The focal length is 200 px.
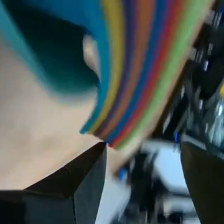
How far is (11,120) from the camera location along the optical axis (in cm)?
16.1

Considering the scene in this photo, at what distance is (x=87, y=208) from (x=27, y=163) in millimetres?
159

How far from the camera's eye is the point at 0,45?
0.122 m

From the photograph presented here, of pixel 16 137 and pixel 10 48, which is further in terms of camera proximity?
pixel 16 137

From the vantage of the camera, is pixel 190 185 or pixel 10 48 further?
pixel 10 48

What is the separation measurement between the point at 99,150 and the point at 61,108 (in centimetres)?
13.3

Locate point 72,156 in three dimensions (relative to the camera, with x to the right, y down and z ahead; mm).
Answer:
(-59, 68, 309)

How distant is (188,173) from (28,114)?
5.42 inches

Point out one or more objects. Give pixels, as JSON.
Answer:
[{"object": "cups", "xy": [140, 68]}]

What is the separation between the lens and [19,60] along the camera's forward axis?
0.139 meters

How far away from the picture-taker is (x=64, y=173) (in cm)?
7.0

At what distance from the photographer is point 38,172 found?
241mm

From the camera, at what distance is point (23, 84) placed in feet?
0.501

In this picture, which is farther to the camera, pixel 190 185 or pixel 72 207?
pixel 190 185

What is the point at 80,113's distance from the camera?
10.21 inches

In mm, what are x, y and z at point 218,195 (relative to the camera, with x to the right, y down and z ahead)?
(37, 29, 68)

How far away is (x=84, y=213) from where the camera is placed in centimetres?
7.0

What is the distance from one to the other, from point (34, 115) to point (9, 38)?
7.4 centimetres
